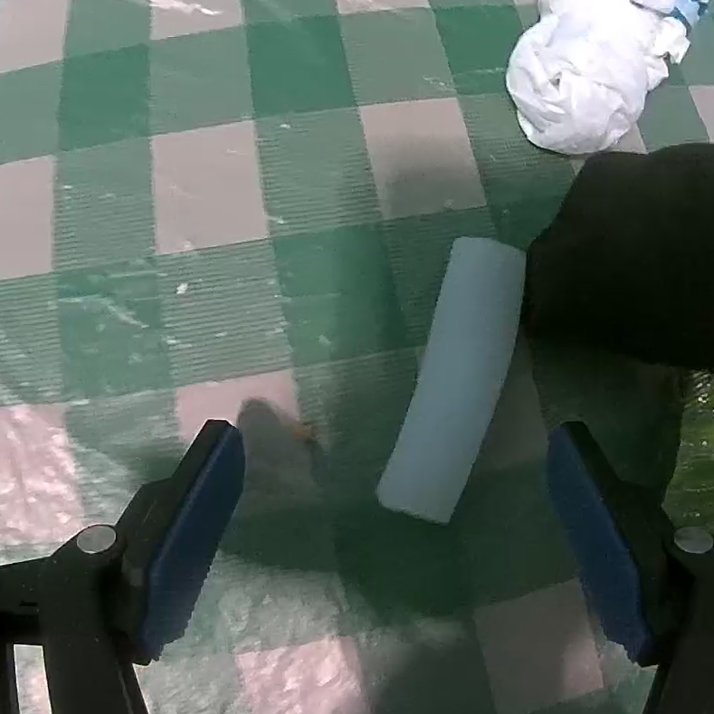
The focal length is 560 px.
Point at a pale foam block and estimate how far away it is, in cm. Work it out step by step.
Location: (478, 308)
Edges: (415, 515), (500, 243)
Size in the image = √((500 - 415)² + (515 - 243)²) = 285 px
True size ≈ 6.8 cm
Depth = focal length × true size / size in the image = 560 × 6.8 / 285 = 13.4 cm
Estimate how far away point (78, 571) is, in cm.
6.4
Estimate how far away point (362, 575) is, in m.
0.122
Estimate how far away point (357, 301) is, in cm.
14.1
